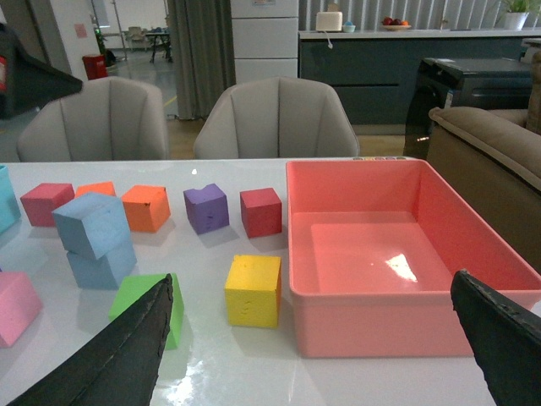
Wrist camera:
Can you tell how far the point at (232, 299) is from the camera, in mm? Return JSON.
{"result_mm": 387}
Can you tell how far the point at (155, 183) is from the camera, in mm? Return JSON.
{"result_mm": 759}
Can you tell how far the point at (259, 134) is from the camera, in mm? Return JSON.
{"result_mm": 1037}
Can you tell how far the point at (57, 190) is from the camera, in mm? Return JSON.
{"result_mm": 604}
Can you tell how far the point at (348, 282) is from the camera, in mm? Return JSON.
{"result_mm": 472}
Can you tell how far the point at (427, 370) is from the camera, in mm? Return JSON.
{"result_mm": 358}
